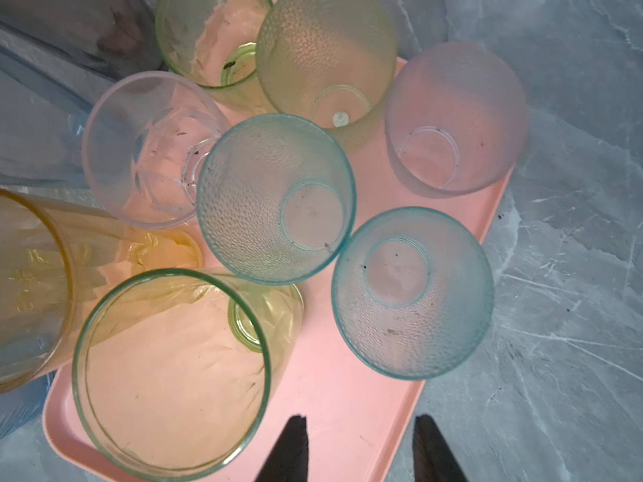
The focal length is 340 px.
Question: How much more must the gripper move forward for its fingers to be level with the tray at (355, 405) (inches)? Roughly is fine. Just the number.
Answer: 5

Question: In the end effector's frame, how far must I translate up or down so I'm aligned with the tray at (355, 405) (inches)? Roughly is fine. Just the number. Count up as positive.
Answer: -6

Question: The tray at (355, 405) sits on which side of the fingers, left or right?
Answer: left

